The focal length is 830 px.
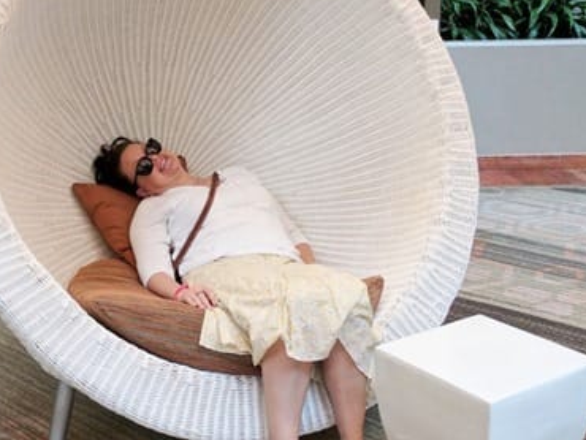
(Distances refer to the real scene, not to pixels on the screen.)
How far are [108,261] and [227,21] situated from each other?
745 millimetres

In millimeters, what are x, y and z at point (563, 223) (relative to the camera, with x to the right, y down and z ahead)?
(1146, 18, 3650)

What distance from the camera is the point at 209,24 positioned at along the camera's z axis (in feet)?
7.51

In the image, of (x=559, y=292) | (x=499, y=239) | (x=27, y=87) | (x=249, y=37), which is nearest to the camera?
(x=27, y=87)

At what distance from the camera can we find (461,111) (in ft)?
6.50

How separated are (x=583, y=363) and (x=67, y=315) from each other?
922 mm

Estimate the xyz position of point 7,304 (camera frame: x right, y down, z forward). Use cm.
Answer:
(-53, 16, 151)

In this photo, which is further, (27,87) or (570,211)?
(570,211)

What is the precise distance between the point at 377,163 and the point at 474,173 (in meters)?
0.27

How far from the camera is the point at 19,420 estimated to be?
2002mm

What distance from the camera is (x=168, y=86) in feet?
7.63

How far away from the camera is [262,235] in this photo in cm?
201

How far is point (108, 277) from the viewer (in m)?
1.92

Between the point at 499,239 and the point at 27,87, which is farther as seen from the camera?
the point at 499,239

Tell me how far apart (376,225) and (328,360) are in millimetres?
480

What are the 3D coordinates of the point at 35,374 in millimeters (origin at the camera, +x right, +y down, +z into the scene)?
(-707, 425, 2244)

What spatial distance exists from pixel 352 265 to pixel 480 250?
1.38m

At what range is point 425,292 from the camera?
1811mm

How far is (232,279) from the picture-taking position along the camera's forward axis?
1853 mm

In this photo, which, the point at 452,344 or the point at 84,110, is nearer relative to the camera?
the point at 452,344

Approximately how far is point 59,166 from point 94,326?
651 millimetres

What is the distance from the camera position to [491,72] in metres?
4.34

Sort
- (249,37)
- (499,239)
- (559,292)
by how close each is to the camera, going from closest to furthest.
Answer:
(249,37) < (559,292) < (499,239)
